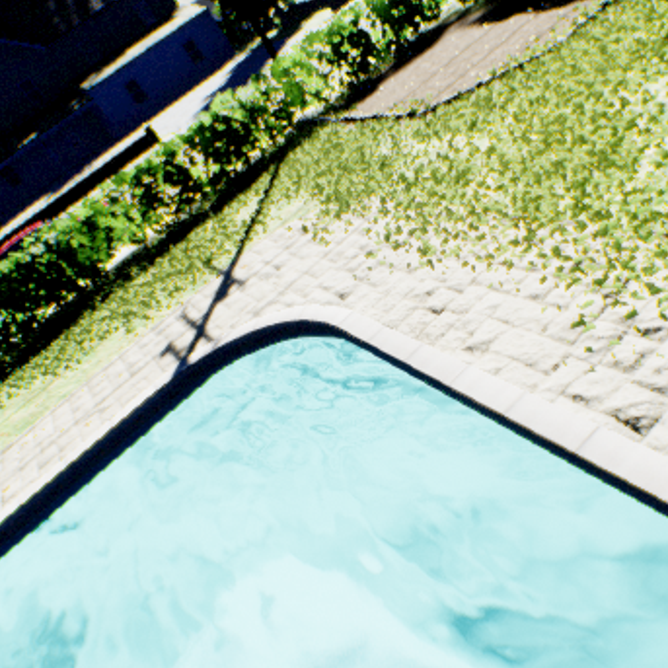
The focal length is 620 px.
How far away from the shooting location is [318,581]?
360 inches

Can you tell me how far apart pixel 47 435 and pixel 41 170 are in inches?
1675

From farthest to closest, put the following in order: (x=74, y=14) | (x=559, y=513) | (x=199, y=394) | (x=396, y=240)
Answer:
1. (x=74, y=14)
2. (x=199, y=394)
3. (x=396, y=240)
4. (x=559, y=513)

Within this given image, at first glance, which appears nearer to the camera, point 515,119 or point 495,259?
point 495,259

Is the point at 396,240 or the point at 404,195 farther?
the point at 404,195

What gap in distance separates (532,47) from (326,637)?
38.4 ft

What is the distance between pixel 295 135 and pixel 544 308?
12.9 metres

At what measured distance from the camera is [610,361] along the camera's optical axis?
524 cm

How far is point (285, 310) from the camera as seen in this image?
9.54 m

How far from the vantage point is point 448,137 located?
1144 cm

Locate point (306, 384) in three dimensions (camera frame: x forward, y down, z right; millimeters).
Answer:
(10253, 839, -409)

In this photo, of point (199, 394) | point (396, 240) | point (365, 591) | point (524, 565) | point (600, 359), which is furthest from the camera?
point (199, 394)

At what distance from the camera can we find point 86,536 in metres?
10.1

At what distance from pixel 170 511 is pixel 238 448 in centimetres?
148

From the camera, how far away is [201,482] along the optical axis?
1069 centimetres

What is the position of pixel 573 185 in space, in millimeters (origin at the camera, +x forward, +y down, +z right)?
(7697, -1865, 3044)

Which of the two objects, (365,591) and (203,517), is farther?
(203,517)

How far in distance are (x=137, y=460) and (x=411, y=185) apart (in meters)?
6.33

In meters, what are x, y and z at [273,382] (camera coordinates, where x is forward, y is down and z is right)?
(10.33, 0.81, -0.95)

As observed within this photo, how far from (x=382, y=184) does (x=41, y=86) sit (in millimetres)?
43716

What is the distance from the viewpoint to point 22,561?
9.72 meters

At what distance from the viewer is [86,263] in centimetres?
1635

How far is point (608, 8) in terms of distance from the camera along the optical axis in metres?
11.9
